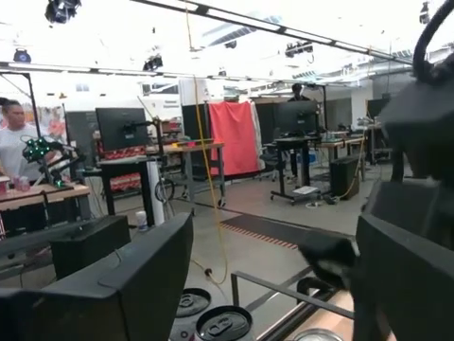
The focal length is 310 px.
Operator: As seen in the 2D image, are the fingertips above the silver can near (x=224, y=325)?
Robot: yes
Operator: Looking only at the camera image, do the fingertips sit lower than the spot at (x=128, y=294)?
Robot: no
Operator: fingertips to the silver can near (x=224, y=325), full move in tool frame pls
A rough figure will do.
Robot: 3 cm to the left, 17 cm down, 12 cm forward
